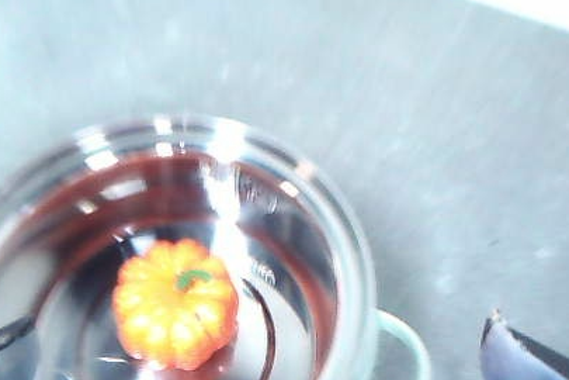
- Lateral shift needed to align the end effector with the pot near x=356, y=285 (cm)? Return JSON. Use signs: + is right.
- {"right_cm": 5.3}
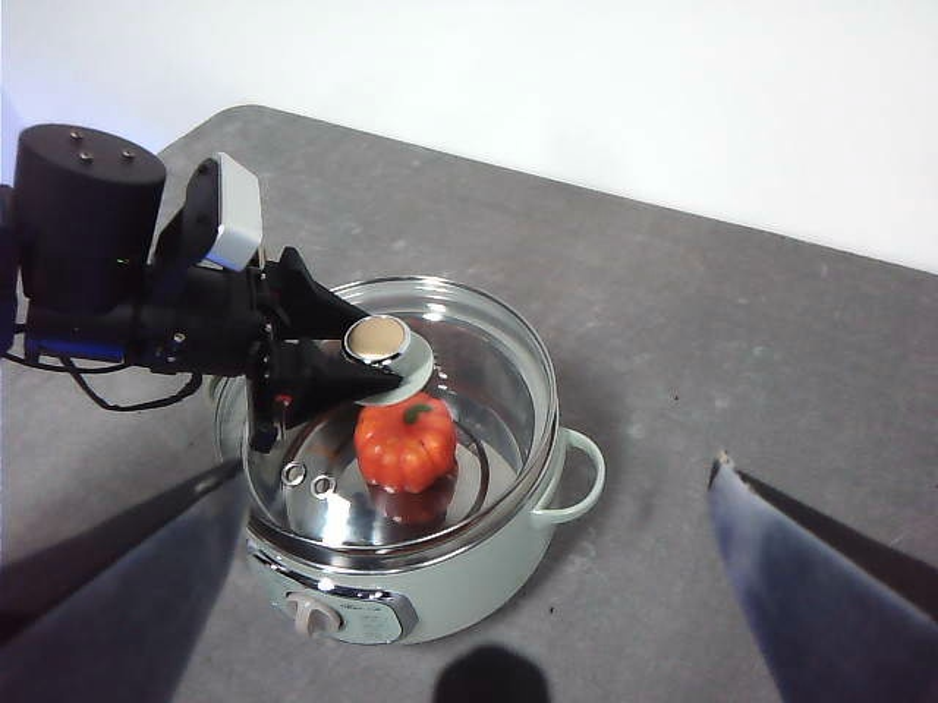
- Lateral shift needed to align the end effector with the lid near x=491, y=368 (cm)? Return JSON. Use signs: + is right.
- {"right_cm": 1.0}
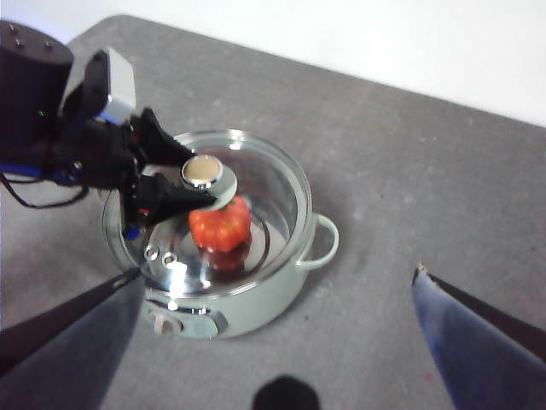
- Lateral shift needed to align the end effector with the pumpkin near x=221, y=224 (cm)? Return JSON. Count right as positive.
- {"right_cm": -7.0}
